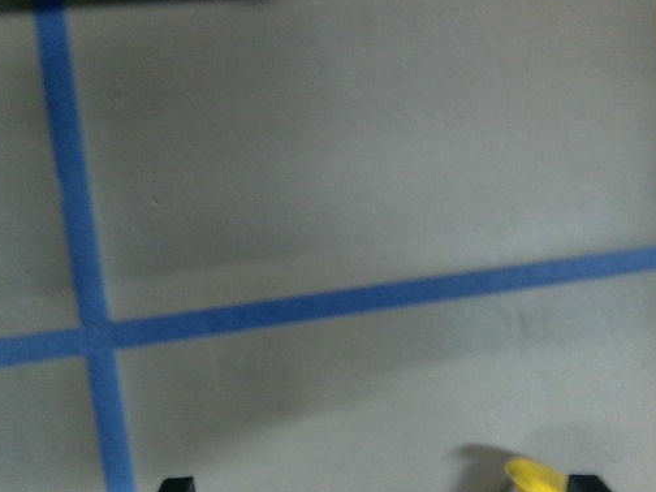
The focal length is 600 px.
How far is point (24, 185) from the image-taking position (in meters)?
0.206

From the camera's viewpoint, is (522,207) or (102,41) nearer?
(102,41)

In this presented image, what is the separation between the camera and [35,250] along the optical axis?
0.685 feet

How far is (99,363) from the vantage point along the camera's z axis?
0.214 m

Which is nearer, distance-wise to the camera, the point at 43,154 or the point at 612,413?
the point at 43,154

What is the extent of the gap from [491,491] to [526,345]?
6.1 centimetres

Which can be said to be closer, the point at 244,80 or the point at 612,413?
the point at 244,80

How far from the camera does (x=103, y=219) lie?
0.211m

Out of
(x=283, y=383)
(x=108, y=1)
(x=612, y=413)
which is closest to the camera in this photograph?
(x=108, y=1)

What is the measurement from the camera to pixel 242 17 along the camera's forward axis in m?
0.210

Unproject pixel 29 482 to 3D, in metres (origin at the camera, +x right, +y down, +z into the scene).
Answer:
(-0.105, 0.083, 0.211)

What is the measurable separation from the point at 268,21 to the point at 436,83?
0.217ft

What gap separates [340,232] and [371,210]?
0.015 m

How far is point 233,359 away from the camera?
8.72 inches

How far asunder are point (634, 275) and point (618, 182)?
3.9cm

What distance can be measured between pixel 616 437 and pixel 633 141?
124 millimetres

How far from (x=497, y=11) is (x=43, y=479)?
24.1cm

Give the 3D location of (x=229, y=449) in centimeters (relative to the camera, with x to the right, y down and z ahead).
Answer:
(-3.6, 7.6, 22.2)

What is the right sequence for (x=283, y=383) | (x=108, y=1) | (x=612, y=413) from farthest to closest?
(x=612, y=413) → (x=283, y=383) → (x=108, y=1)

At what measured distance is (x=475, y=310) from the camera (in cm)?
23.7

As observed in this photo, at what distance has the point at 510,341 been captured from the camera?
23.9cm

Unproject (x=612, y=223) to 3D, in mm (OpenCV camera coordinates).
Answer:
(117, -9, 245)

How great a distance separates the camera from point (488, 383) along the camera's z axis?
238 mm
